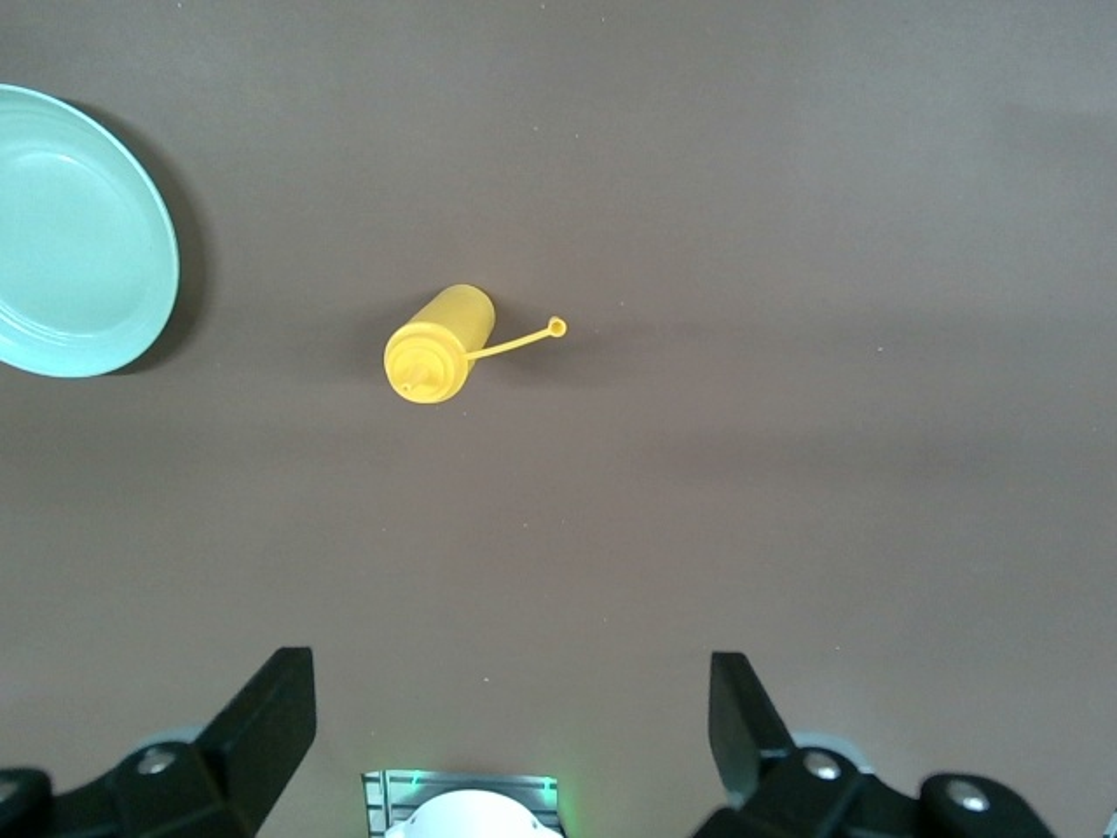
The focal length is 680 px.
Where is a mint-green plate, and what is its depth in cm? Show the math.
Location: (88, 234)
Edge pixels: (89, 119), (89, 374)
Apparent span = 374 - 119 = 255 px
Actual span ≈ 18.2 cm
Distance from the camera = focal length · actual span / apparent span = 680 · 18.2 / 255 = 48.5 cm
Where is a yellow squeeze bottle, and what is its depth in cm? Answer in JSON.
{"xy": [431, 350], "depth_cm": 37.0}
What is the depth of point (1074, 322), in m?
0.50
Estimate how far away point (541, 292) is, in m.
0.50
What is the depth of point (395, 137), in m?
0.47
